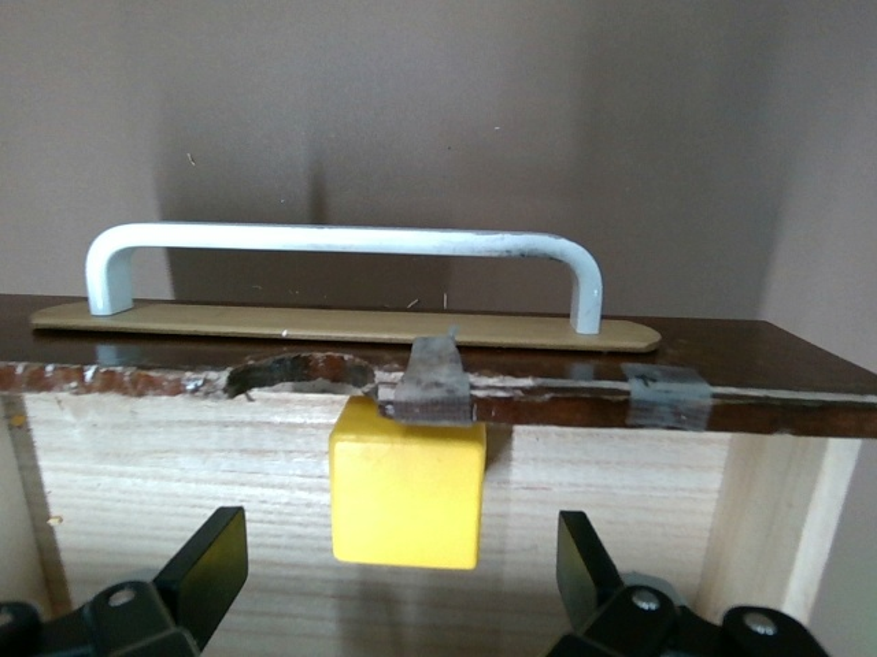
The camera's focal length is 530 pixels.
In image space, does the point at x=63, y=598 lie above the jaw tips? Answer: No.
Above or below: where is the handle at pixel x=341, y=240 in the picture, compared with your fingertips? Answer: In the picture, the handle at pixel x=341, y=240 is above the fingertips.
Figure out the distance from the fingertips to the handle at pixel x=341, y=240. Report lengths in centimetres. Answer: Close to 8.9 centimetres.
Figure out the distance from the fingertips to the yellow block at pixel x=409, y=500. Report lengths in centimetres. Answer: Close to 0.7 centimetres.
